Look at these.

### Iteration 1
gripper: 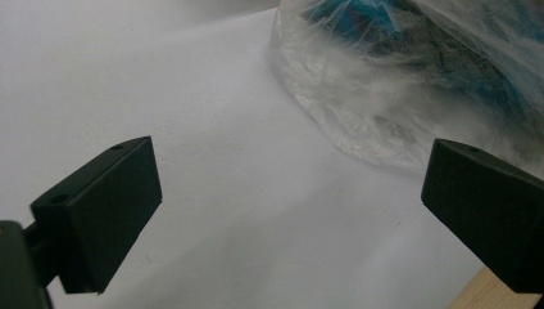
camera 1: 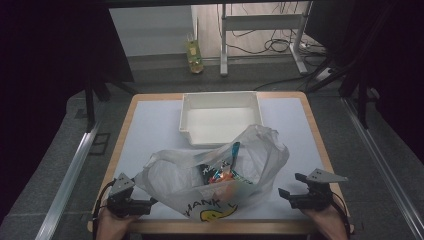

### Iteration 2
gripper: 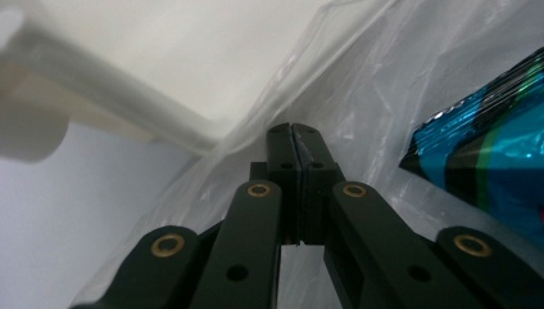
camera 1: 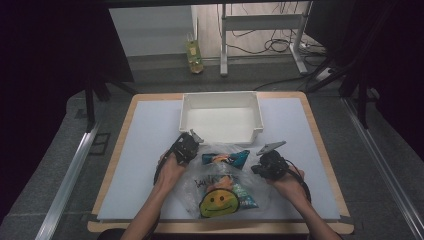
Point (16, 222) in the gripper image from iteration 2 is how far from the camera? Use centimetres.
14.1 cm
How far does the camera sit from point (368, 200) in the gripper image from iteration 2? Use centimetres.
7.2 cm
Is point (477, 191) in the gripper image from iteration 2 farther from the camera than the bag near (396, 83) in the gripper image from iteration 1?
no
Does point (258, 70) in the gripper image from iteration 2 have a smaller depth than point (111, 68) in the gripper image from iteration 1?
yes
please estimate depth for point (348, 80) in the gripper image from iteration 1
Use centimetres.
21.0 cm
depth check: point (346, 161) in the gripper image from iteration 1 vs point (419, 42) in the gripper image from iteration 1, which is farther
point (419, 42) in the gripper image from iteration 1
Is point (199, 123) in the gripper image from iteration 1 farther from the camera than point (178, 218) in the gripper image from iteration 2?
yes
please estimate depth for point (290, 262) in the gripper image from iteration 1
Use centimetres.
13.4 cm
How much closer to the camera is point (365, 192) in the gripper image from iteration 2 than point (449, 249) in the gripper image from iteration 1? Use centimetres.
7.1 cm
